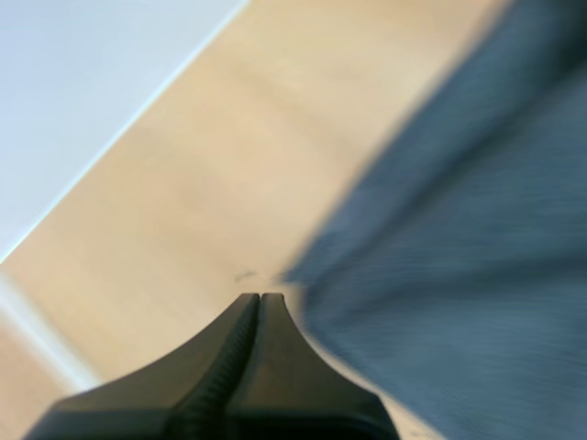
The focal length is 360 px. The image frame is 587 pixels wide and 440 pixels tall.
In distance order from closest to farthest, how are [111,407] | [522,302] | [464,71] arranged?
[111,407]
[522,302]
[464,71]

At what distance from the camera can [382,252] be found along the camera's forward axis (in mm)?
180

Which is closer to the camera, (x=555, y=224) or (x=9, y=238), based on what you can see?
(x=555, y=224)

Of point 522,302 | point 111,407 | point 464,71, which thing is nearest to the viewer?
point 111,407

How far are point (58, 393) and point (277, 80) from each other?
212 mm

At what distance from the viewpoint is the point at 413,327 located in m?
0.172

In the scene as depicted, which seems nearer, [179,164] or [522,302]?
[522,302]

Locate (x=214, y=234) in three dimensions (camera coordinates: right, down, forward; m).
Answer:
(-0.046, 0.010, 0.196)

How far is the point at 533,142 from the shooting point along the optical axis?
17.8 centimetres

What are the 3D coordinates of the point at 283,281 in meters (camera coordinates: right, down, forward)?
(-0.008, 0.035, 0.187)

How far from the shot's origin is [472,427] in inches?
6.39

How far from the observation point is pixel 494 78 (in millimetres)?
188

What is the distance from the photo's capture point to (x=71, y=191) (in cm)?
20.9

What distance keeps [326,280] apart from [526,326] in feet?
0.311

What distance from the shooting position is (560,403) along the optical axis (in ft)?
0.518

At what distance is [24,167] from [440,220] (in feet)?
0.694

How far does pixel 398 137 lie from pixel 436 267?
70 millimetres

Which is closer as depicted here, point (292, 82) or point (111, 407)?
point (111, 407)

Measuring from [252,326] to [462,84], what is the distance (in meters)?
0.170

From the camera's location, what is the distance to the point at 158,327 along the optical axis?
0.191 metres

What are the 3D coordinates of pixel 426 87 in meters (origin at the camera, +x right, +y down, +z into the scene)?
(0.070, -0.070, 0.194)

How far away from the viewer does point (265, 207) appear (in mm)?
195

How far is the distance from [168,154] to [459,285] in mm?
171
